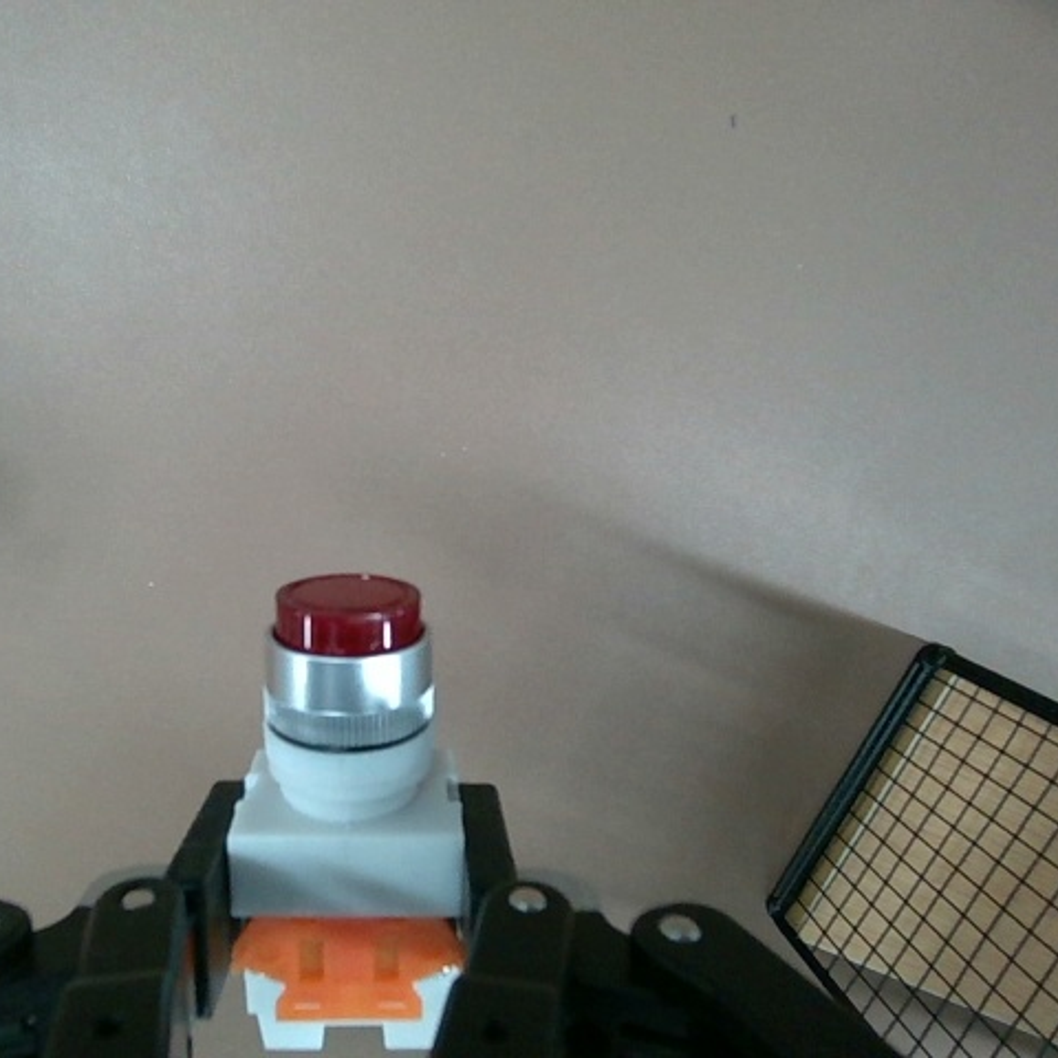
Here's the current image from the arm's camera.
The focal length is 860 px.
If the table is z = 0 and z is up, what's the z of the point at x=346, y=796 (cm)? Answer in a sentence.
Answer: It's 24.5 cm up.
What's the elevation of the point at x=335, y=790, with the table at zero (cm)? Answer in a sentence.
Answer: It's 24.5 cm up.
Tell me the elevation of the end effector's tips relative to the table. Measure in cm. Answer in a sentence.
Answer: The tips are 21.9 cm up.
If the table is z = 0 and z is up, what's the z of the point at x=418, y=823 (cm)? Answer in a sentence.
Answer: Its height is 24.5 cm.
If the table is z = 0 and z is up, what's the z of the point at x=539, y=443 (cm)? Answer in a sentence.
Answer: Its height is 0.0 cm.
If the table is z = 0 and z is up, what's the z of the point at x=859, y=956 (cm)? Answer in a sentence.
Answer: It's 5.0 cm up.
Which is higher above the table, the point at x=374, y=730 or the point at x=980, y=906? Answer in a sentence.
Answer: The point at x=374, y=730 is higher.
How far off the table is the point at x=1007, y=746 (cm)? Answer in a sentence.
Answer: It's 5.8 cm up.
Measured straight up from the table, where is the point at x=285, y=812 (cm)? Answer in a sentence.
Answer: Its height is 24.1 cm.
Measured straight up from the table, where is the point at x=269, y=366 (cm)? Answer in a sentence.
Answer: It's 0.0 cm up.
